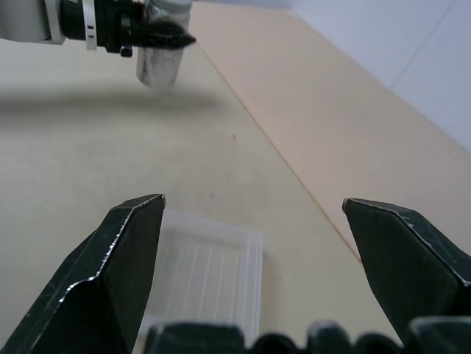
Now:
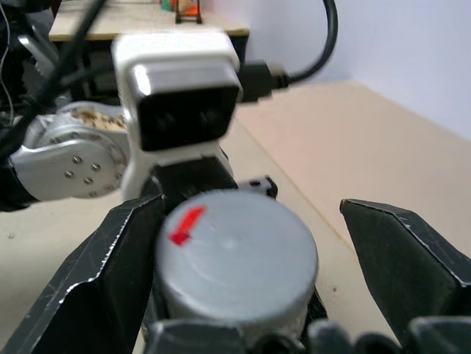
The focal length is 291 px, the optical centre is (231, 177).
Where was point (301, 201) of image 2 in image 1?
[218, 84]
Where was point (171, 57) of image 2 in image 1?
out of view
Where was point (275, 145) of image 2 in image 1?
[206, 41]
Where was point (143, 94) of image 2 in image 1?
out of view
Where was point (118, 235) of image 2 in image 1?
on the gripper
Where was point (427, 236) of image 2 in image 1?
on the gripper
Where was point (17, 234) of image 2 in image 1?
out of view
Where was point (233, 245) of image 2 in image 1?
out of view
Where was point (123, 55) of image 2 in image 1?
out of view
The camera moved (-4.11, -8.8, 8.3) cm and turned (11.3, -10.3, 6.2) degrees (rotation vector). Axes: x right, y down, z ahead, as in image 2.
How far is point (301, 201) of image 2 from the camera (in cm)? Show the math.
Same point in image 1: (218, 84)
Lens distortion: small
Corrected for the turn = (218, 84) rotated by (-11.3, 10.3, -6.2) degrees = (263, 143)
Shift in y = 143 - 201 = -58 px
Pixels from centre = 143 - 177 = -34 px
Depth = (focal length * move down - pixels from centre * move ahead) / shift = (291 * (-8.8) - (-34) * 8.3) / (-58) = (-2560.8 - (-282.2)) / (-58) = -2278.6 / (-58) = 39.3 cm
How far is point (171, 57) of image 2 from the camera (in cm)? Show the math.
Same point in image 1: out of view, so can't triangulate
Depth by eye ≈ 10.2 cm
